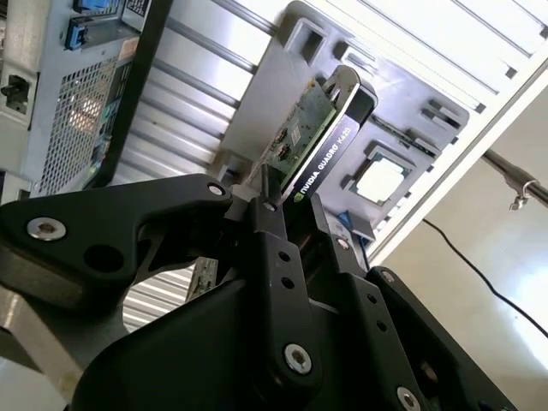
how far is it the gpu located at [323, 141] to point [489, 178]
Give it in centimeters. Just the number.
154.0
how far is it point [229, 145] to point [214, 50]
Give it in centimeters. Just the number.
9.5
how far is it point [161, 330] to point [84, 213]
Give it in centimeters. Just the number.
3.1
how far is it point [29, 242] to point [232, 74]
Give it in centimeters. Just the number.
30.5
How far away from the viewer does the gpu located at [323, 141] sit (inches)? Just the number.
5.2
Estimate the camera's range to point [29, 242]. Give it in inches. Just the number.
2.4
